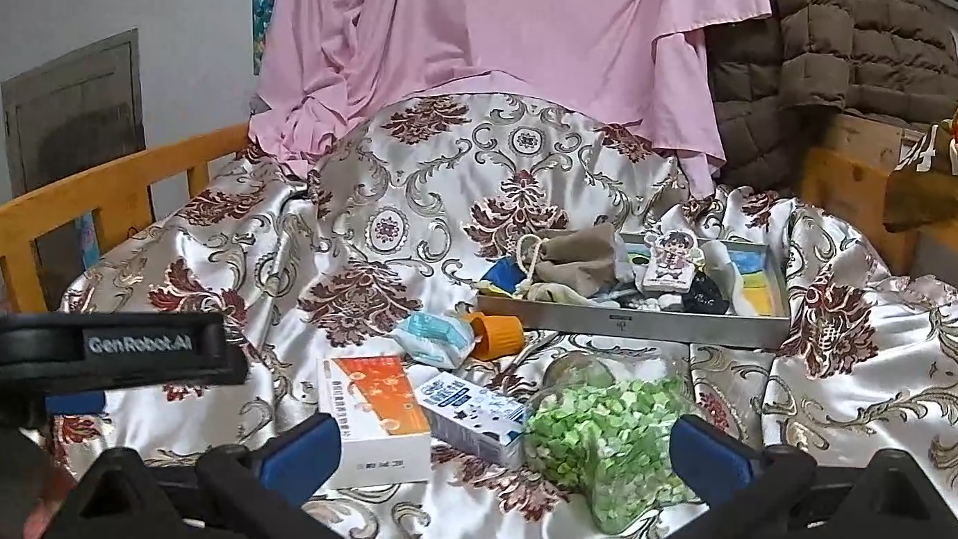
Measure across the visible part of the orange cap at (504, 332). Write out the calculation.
Physical span ≈ 4.9 cm
Edges: (475, 337), (523, 330)
Apparent span = √((523 − 475)² + (337 − 330)²) = 49 px
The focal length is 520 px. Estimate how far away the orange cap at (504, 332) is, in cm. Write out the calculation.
Distance from the camera = focal length × physical span ÷ apparent span = 520 × 4.9 ÷ 49 = 52.0 cm
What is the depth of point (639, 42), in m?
1.081
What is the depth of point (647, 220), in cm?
80.9
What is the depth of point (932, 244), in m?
0.475
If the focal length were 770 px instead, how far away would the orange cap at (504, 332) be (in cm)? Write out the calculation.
Distance from the camera = focal length × physical span ÷ apparent span = 770 × 4.9 ÷ 49 = 77.0 cm
